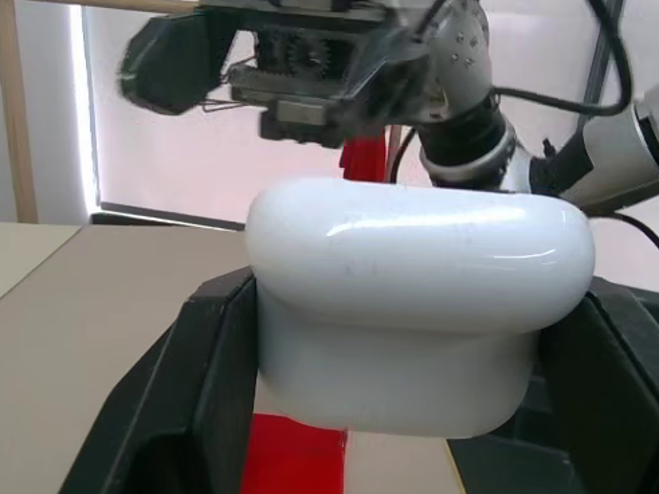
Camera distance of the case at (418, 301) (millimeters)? 78
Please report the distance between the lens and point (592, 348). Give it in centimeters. 7
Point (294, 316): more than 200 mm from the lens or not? Nope
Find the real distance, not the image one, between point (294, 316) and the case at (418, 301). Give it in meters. 0.02
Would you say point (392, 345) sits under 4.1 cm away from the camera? Nope
